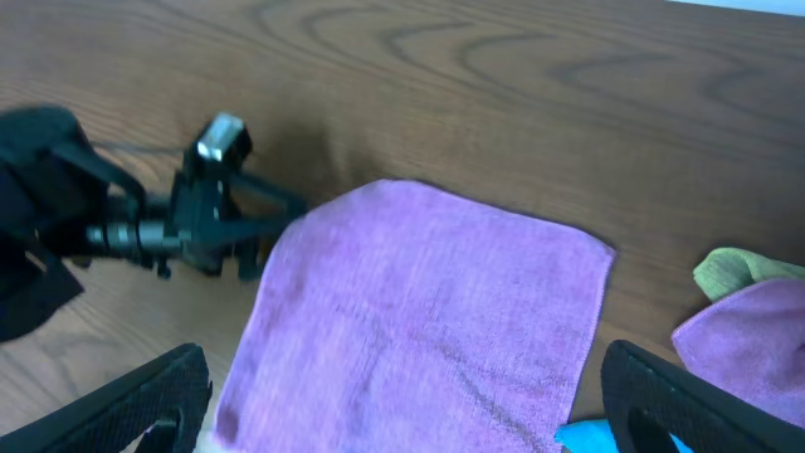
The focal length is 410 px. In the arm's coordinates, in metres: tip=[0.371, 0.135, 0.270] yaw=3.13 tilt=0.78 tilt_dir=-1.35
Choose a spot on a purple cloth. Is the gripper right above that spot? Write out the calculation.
Purple cloth: at (418, 339)
Going straight down, the gripper lands at: (470, 365)
Gap right in the picture ≈ -0.045 m
Gap up in the picture ≈ 0.021 m
Picture right, in the arm's axes = (cos(yaw), sin(yaw)) = (cos(3.13), sin(3.13)) = (-1.000, 0.012)
Picture up, in the arm's axes = (-sin(yaw), cos(yaw)) = (-0.012, -1.000)
Move = gap right × picture right + gap up × picture up = -0.045 × (-1.000, 0.012) + 0.021 × (-0.012, -1.000) = (0.045, -0.022) m
New position = tip + move = (0.371, 0.135) + (0.045, -0.022) = (0.416, 0.113) m
Distance to move = √(0.045² + (-0.022)²) = 0.050 m
Lined up (within 0.02 m)? 0.050 ≥ 0.02, so no
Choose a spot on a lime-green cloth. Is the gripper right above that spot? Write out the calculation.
Lime-green cloth: at (733, 268)
Going straight down, the gripper lands at: (470, 365)
Gap right in the picture ≈ 0.208 m
Gap up in the picture ≈ 0.073 m
Picture right, in the arm's axes = (cos(yaw), sin(yaw)) = (cos(3.13), sin(3.13)) = (-1.000, 0.012)
Picture up, in the arm's axes = (-sin(yaw), cos(yaw)) = (-0.012, -1.000)
Move = gap right × picture right + gap up × picture up = 0.208 × (-1.000, 0.012) + 0.073 × (-0.012, -1.000) = (-0.209, -0.071) m
New position = tip + move = (0.371, 0.135) + (-0.209, -0.071) = (0.162, 0.064) m
Distance to move = √((-0.209)² + (-0.071)²) = 0.221 m
Lined up (within 0.02 m)? 0.221 ≥ 0.02, so no
